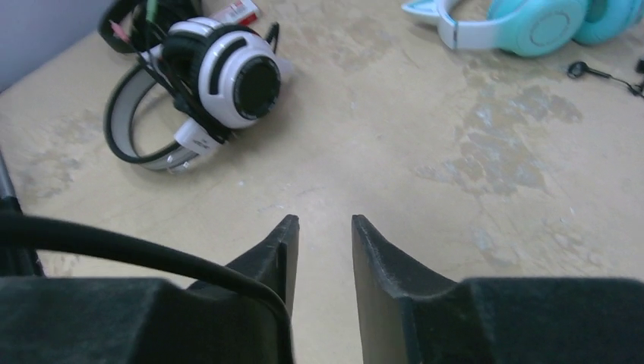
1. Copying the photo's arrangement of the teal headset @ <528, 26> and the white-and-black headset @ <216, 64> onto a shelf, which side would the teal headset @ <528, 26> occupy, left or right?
Right.
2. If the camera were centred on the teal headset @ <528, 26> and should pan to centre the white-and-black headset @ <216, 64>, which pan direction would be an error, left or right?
Right.
